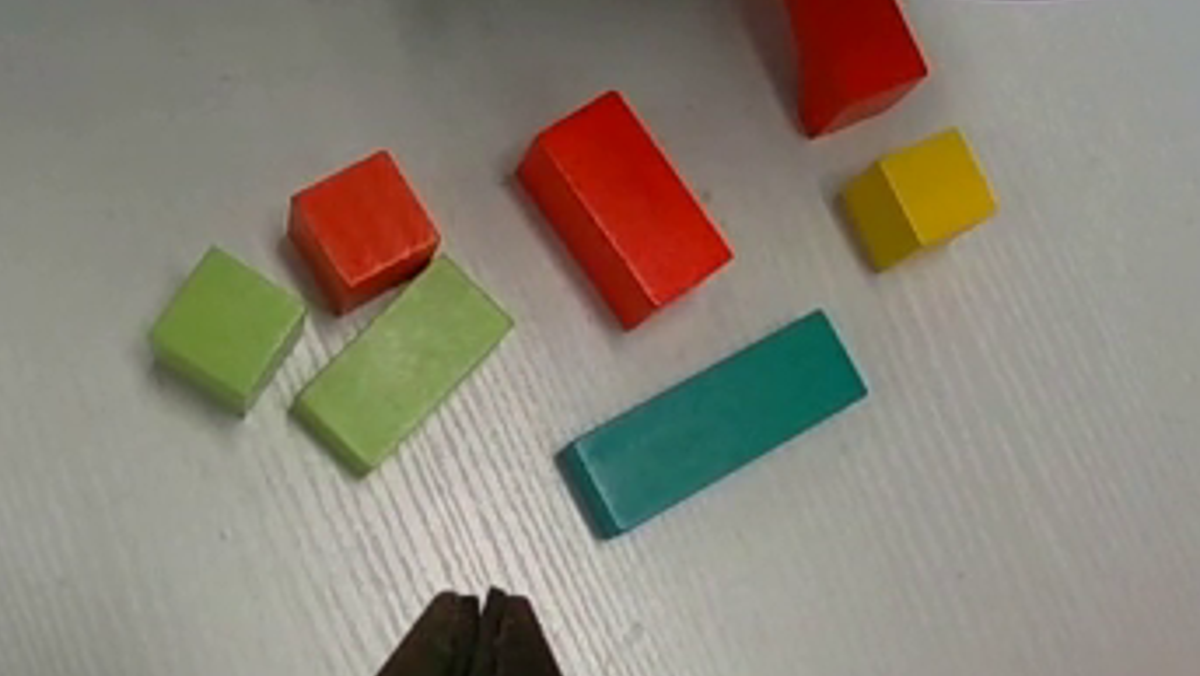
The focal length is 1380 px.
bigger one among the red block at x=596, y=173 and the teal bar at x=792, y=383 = the teal bar
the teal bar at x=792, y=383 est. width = 0.025 metres
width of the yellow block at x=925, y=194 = 0.024 metres
